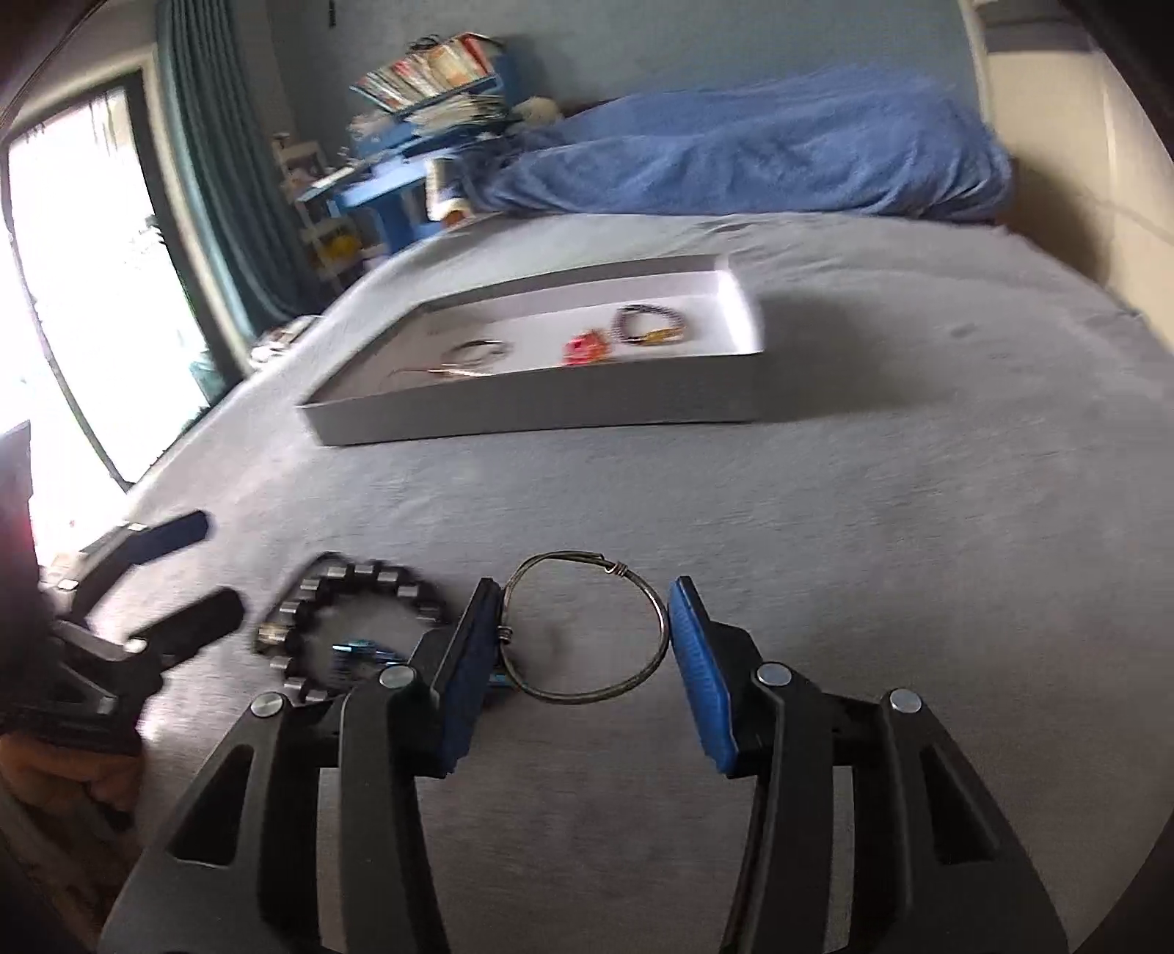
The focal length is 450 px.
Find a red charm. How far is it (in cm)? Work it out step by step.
Location: (585, 349)
Edges: (564, 353), (608, 342)
Size in pixels = √((608 - 564)² + (353 - 342)²) = 45 px
True size ≈ 2.7 cm
Distance from the camera = focal length · true size / size in pixels = 450 · 2.7 / 45 = 27.0 cm
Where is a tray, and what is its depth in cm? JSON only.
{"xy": [695, 379], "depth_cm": 20.3}
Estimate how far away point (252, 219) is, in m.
1.341
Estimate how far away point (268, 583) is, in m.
0.194
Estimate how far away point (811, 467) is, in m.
0.180
